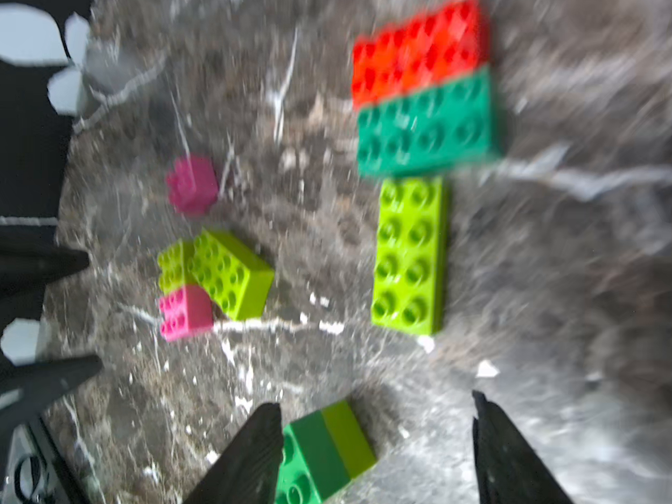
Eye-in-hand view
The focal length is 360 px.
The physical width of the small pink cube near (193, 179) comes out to 36 millimetres.
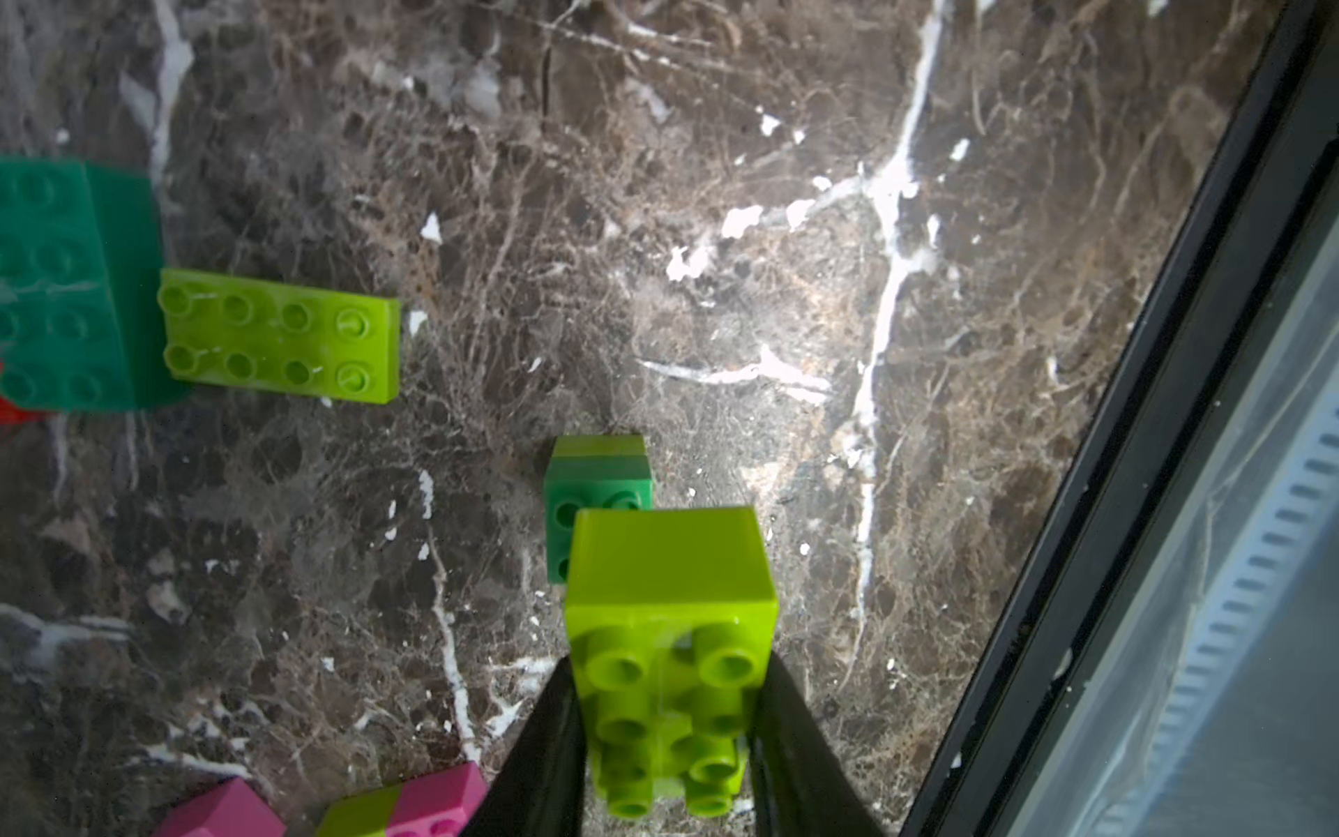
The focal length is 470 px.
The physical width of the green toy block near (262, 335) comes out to 32 millimetres.
